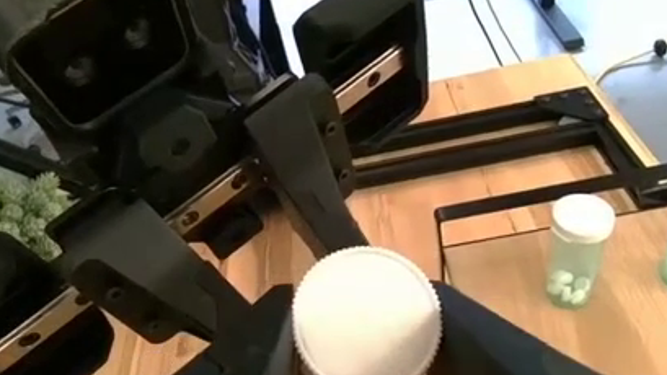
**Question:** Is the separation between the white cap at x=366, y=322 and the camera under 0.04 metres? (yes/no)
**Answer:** no

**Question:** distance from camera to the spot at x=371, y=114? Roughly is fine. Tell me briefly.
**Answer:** 0.20 metres, roughly.

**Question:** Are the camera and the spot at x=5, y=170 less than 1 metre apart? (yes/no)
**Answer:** yes

